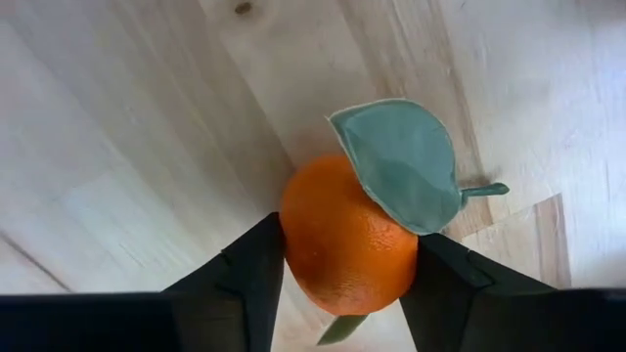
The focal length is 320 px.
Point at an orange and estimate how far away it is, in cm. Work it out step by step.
Location: (350, 255)
Endpoints: (289, 184), (393, 300)
Size in pixels = sqrt((393 - 289)^2 + (300 - 184)^2) = 156 px
True size ≈ 4.2 cm
Depth = focal length * true size / size in pixels = 320 * 4.2 / 156 = 8.6 cm
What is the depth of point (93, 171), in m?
0.097
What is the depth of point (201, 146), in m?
0.098
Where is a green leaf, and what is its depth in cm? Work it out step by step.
Location: (394, 140)
Endpoints: (376, 101), (439, 229)
Size in pixels = sqrt((439 - 376)^2 + (229 - 101)^2) = 143 px
True size ≈ 3.6 cm
Depth = focal length * true size / size in pixels = 320 * 3.6 / 143 = 8.1 cm
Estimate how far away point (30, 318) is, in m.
0.035
